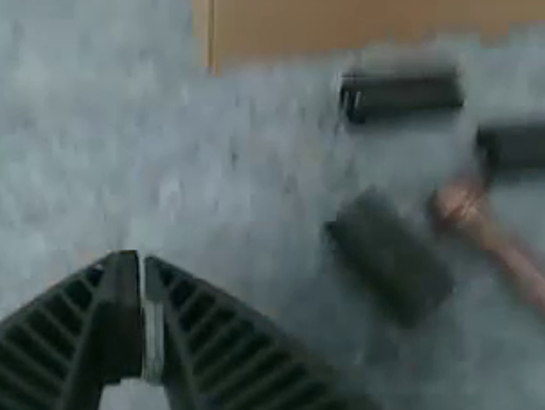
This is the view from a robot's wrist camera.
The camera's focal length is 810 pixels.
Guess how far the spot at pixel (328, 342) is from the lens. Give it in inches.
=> 8.9 inches
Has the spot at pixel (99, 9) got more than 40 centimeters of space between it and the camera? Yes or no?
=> No
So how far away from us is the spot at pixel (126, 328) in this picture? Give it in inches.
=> 4.5 inches
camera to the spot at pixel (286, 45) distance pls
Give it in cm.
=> 26.4 centimeters
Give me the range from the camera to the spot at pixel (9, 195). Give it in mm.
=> 237 millimeters
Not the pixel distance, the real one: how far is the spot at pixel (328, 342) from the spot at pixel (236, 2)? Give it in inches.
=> 4.0 inches
